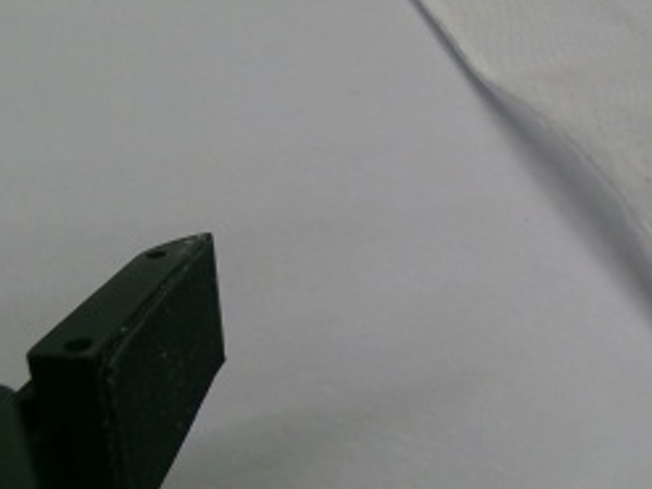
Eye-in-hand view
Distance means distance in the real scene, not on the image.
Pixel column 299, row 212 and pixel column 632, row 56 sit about 235mm from each other.
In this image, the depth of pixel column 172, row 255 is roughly 95mm.
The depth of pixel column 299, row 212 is 185mm.
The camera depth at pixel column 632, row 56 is 304mm.
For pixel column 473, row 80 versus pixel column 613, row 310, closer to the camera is pixel column 613, row 310.
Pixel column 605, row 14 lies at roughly 335mm from the camera.
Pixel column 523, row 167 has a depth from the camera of 222mm.
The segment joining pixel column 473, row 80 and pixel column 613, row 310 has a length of 125mm.
